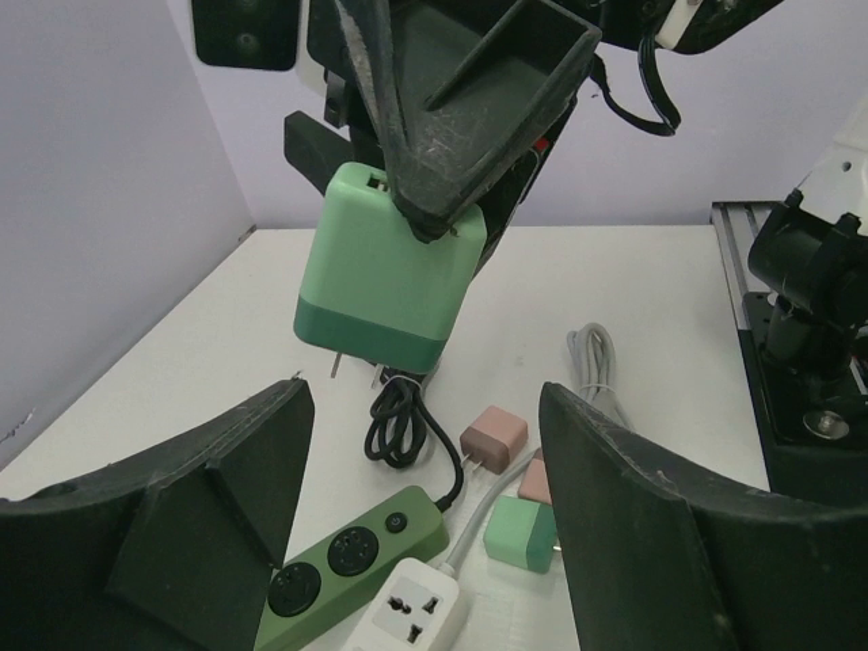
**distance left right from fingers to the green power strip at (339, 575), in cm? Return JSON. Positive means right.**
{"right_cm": -6.3}

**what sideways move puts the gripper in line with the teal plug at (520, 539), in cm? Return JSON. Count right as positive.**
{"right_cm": 5.9}

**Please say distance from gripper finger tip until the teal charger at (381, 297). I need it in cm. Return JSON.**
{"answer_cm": 3.2}

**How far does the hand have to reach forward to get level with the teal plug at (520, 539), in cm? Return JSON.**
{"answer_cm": 3.5}

